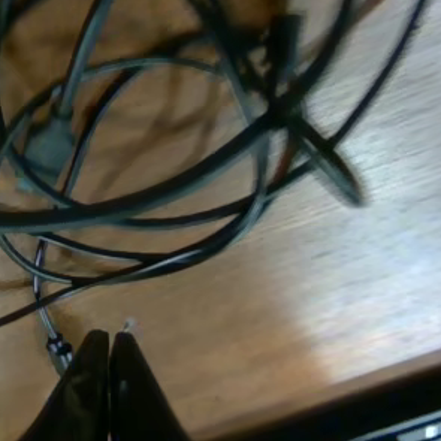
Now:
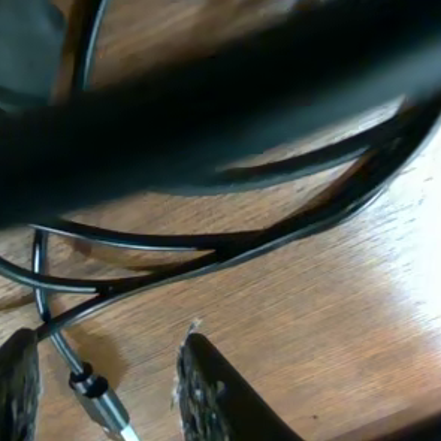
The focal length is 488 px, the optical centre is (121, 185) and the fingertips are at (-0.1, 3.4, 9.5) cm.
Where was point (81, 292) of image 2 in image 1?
[62, 282]
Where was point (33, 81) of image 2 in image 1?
[54, 164]
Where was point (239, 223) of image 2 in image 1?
[163, 249]
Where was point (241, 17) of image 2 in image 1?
[169, 135]
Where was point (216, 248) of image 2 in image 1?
[143, 262]
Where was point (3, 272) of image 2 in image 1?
[18, 263]
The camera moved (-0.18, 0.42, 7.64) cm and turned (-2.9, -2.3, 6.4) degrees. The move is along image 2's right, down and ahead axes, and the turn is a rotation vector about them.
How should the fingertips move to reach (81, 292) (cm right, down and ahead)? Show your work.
In image 1: (62, 282)
Lens distortion: small
Without the rotation = (62, 282) rotated by (2.9, 2.3, -6.4) degrees = (92, 261)
Disparity in y = 261 - 292 = -31 px
Pixels from centre = 261 - 185 = 76 px
Depth = (focal length · move down - pixels from centre · move ahead) / disparity = (488 · 0.42 - 76 · 7.64) / (-31) = (204.96 - 580.64) / (-31) = -375.68 / (-31) = 12.1 cm
Right of the camera = (x - centre x) · depth / focal length = (81 - 121) · 12.1 / 488 = -1.0 cm
Down from the camera = (y - centre y) · depth / focal length = (292 - 185) · 12.1 / 488 = 2.7 cm
From the fingertips = (right, down, depth) - fingertips = (-1.0, 2.7, 12.1) - (-0.1, 3.4, 9.5) = (-0.9, -0.7, 2.6) cm
Would the fingertips close on that exact spot? no
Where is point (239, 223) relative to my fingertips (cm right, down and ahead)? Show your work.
In image 1: (163, 249)
Lens distortion: small
Without the rotation = (163, 249) rotated by (2.9, 2.3, -6.4) degrees = (188, 218)
Disparity in x = 188 - 239 = -51 px
Pixels from centre = 188 - 121 = 67 px
Depth = (focal length · move right - pixels from centre · move ahead) / disparity = (488 · (-0.18) - 67 · 7.64) / (-51) = (-87.84 - 511.88) / (-51) = -599.72 / (-51) = 11.8 cm
Right of the camera = (x - centre x) · depth / focal length = (239 - 121) · 11.8 / 488 = 2.9 cm
Down from the camera = (y - centre y) · depth / focal length = (223 - 185) · 11.8 / 488 = 0.9 cm
From the fingertips = (right, down, depth) - fingertips = (2.9, 0.9, 11.8) - (-0.1, 3.4, 9.5) = (3.0, -2.5, 2.3) cm
Would the fingertips close on that exact spot? no
